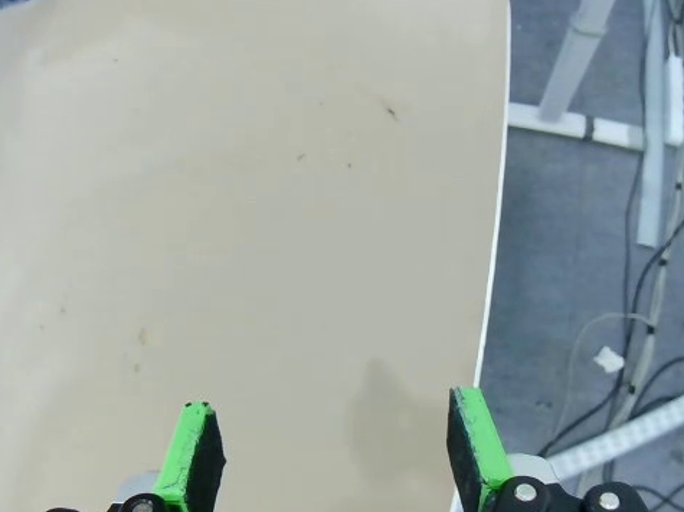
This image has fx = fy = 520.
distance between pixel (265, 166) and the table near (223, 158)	32 mm
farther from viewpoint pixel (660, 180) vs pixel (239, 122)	pixel (660, 180)
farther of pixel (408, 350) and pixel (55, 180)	pixel (55, 180)
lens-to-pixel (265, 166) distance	346 mm
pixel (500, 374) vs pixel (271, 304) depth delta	808 mm
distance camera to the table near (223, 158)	352 mm
